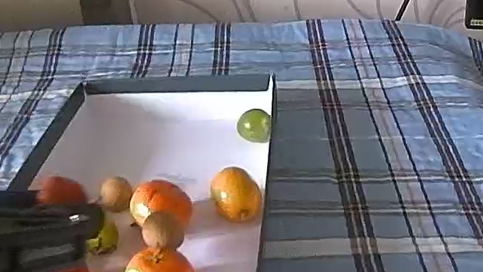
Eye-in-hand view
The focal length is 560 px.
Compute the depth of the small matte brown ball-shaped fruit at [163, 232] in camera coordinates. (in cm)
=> 32.4 cm.
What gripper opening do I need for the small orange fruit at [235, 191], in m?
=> 0.037 m.
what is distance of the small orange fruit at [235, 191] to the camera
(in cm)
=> 35.7 cm.
